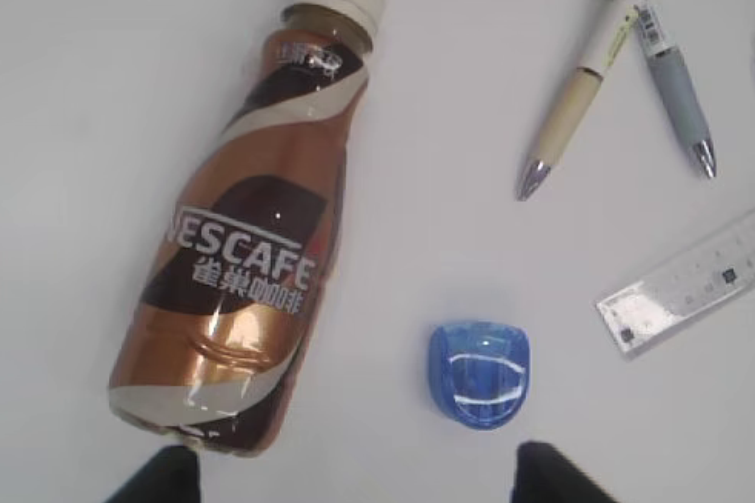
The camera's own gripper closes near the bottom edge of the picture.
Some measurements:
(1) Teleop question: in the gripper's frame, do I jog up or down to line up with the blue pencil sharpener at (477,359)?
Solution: Down
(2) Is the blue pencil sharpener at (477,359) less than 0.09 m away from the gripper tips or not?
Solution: No
